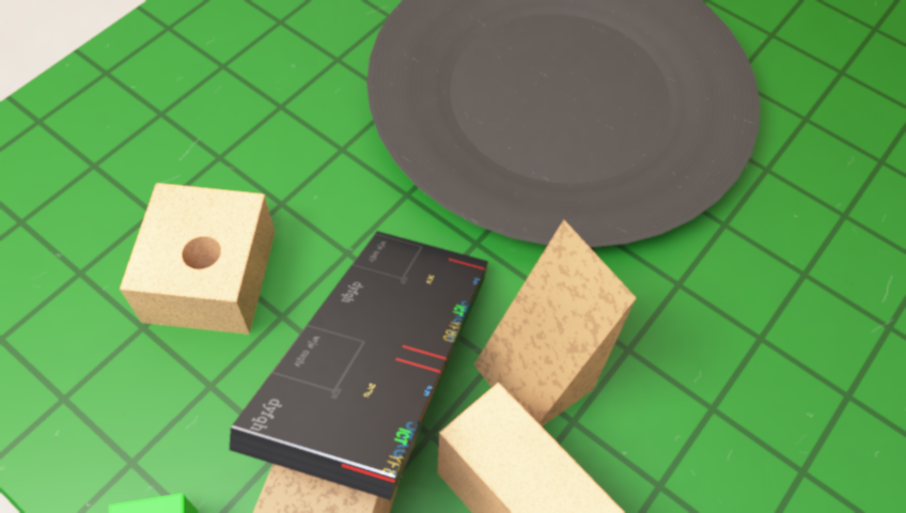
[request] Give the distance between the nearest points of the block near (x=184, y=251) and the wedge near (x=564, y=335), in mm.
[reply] 121 mm
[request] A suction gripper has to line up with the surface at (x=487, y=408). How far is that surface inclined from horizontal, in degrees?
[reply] 0°
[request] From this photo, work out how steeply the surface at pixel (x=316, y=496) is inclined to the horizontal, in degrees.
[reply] 0°
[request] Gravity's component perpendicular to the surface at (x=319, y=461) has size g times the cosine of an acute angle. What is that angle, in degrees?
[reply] 58°
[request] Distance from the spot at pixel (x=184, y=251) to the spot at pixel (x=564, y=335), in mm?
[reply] 200 mm
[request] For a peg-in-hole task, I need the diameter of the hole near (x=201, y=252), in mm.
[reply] 20 mm
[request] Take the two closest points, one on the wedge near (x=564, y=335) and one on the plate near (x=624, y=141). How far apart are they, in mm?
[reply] 40 mm
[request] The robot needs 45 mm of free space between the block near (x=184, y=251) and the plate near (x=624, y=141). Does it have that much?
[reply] yes
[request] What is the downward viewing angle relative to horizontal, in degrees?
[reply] 60°
